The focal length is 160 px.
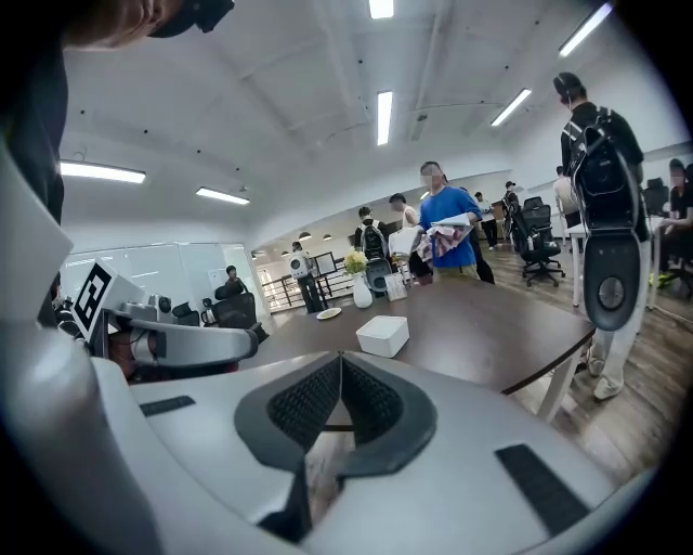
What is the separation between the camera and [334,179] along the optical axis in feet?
11.85

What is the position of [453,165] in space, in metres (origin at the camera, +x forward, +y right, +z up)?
(3.030, 2.583, 2.581)

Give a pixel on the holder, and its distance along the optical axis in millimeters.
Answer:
(384, 335), 441 millimeters

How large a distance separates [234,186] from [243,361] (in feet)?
14.21

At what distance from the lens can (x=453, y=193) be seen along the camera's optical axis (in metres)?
1.01

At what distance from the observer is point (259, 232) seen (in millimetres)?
4314

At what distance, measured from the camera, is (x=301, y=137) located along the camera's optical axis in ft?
8.81

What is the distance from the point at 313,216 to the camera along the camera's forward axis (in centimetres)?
391.5

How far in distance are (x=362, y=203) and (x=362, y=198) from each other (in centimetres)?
10.4

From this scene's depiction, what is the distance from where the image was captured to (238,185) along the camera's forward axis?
3353mm

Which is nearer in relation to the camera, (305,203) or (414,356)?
(414,356)

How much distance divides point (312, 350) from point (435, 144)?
185.95 inches

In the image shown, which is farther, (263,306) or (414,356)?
(263,306)

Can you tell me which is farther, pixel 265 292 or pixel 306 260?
pixel 265 292

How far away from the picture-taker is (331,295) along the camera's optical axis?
4.35 metres

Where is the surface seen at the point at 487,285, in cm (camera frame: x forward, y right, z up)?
(62.7, 67.9, -5.4)

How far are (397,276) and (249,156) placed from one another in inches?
148.11

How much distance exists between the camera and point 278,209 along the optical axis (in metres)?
4.04
